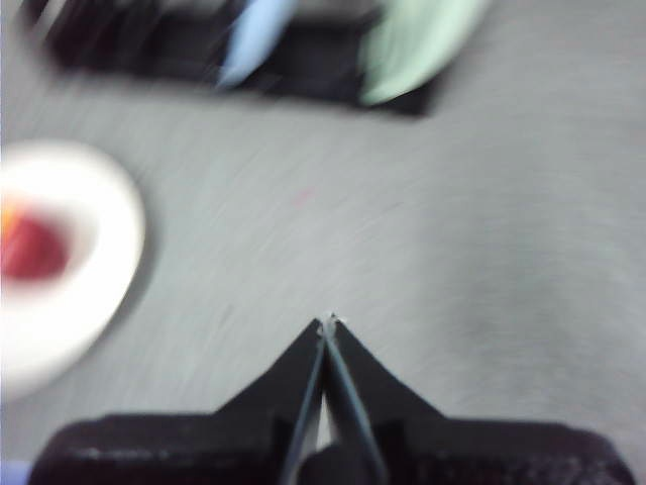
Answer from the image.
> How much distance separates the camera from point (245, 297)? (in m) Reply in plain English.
Along the camera's viewing axis, point (245, 297) is 0.402 metres out.
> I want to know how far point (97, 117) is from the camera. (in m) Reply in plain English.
Looking through the camera, point (97, 117) is about 0.471 metres away.
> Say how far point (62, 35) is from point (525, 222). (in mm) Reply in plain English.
The segment joining point (62, 35) and point (525, 222) has a length of 503 millimetres.
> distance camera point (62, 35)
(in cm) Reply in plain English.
From where the picture was taken, point (62, 35) is about 46.3 centimetres away.
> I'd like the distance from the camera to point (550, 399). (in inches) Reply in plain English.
The camera is separated from point (550, 399) by 14.9 inches.
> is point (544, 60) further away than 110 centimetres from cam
no
